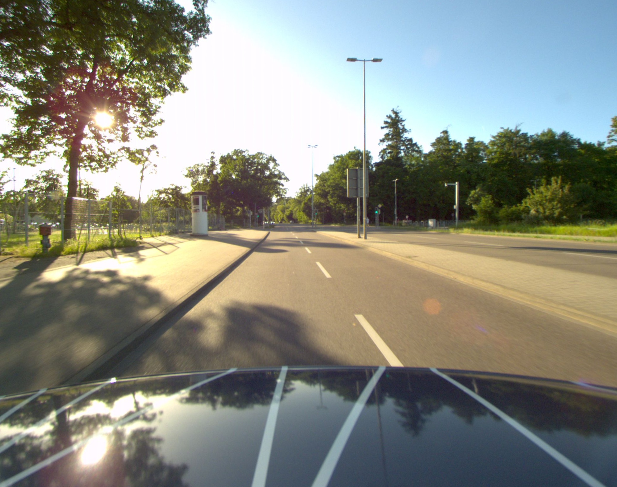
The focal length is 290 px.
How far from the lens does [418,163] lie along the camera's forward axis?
65.0 meters

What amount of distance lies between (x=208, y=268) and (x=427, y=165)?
62.7 m

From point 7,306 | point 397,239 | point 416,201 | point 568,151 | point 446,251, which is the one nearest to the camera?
point 7,306

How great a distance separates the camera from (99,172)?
69.3 feet

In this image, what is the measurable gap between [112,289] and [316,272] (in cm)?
582

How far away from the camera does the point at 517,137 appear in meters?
70.1

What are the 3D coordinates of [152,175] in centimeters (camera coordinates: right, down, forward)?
(-4060, -1755, 7044)

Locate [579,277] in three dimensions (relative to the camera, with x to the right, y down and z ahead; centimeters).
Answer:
(711, 84, 838)

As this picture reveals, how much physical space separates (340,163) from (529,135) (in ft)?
153

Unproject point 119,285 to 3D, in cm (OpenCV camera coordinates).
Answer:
(-467, 103, 681)

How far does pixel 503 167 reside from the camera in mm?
72901

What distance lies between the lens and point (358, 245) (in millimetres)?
18141

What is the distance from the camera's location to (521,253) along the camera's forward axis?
13.7 m

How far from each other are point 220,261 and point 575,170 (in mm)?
82784

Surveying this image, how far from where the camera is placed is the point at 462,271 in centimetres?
876

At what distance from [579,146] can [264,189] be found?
3012 inches

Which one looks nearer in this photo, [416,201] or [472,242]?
[472,242]

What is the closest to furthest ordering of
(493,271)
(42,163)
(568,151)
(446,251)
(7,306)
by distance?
(7,306), (493,271), (446,251), (42,163), (568,151)

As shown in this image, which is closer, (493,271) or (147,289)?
(147,289)

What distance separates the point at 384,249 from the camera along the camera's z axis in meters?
15.2

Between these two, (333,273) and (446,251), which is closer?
(333,273)

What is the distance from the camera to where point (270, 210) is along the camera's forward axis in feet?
225

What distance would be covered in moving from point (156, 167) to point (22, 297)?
3045 inches
